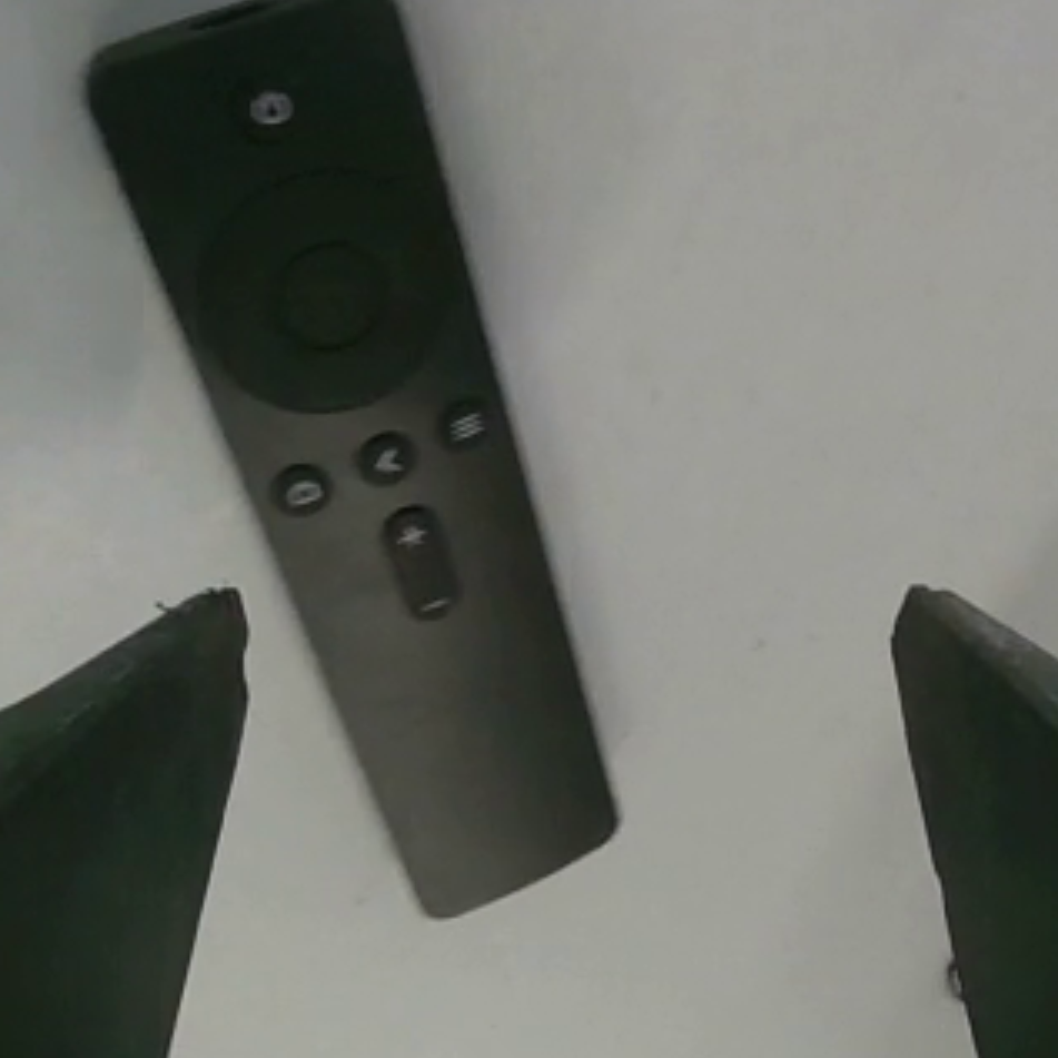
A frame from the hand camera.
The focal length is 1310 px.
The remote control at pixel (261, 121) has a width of 4 centimetres.
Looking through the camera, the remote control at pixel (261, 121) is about 16 centimetres away.
